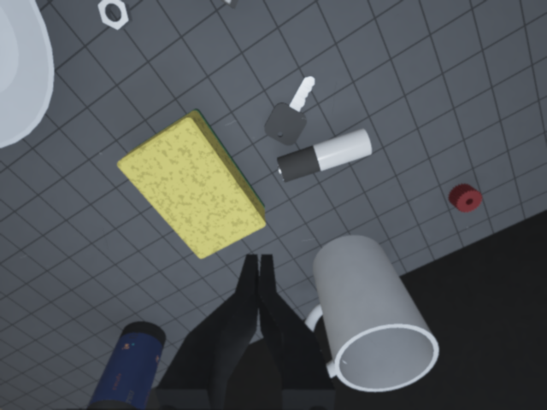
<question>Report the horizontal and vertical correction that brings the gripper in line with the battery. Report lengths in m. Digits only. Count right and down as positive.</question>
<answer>0.041, -0.010</answer>
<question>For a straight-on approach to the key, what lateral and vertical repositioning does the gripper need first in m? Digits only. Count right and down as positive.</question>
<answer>0.015, -0.034</answer>
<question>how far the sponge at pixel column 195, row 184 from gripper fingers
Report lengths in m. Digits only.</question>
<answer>0.118</answer>
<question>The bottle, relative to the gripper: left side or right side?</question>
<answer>left</answer>
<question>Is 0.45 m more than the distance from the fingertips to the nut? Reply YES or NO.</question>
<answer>YES</answer>
